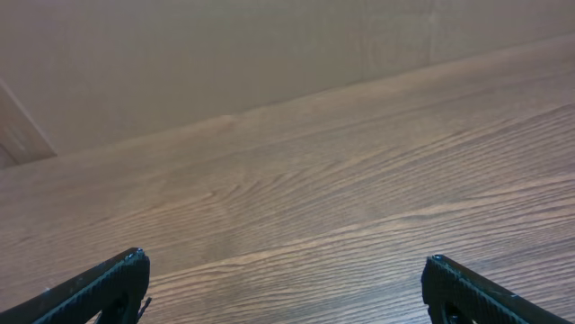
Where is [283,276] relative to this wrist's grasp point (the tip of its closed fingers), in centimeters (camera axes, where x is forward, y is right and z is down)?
(18.3, -0.4, 7.5)

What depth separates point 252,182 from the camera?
410mm

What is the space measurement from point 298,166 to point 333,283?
19.0 centimetres

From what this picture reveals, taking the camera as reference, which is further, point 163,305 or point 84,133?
point 84,133

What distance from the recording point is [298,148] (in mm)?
458

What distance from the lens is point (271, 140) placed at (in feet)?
1.612

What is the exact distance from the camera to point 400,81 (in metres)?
0.591

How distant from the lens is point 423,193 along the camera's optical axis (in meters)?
0.331

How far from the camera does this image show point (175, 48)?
0.538 metres

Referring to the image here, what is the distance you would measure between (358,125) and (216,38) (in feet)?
1.013

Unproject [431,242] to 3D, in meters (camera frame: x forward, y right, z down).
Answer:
(0.277, 0.137, 0.076)

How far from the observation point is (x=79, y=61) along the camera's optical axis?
52.5cm

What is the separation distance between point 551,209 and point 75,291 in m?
0.375

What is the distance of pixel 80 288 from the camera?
0.066 metres

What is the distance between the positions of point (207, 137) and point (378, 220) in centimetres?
36.1

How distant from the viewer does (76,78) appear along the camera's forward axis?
1.768ft

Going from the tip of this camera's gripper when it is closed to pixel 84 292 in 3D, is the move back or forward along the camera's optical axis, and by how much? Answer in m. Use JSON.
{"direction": "back", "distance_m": 0.029}

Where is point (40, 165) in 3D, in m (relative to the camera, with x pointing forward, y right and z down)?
(0.592, -0.508, 0.005)

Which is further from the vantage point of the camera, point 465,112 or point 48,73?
point 48,73

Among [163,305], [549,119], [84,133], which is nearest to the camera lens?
[163,305]

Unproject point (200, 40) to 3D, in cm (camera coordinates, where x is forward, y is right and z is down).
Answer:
(53.8, -16.2, -22.5)

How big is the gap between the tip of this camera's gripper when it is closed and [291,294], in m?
0.187

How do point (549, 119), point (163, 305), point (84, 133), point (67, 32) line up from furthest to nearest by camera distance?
1. point (84, 133)
2. point (67, 32)
3. point (549, 119)
4. point (163, 305)

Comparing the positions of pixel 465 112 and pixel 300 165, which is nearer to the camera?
pixel 300 165

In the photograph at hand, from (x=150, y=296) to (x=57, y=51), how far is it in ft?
1.583

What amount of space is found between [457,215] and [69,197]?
1.827 ft

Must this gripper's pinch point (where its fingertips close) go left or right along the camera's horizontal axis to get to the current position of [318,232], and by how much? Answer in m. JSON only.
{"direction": "right", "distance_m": 0.033}
